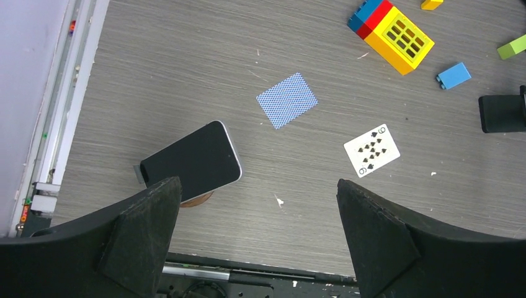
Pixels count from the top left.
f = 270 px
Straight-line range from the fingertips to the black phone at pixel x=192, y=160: 7 inches.
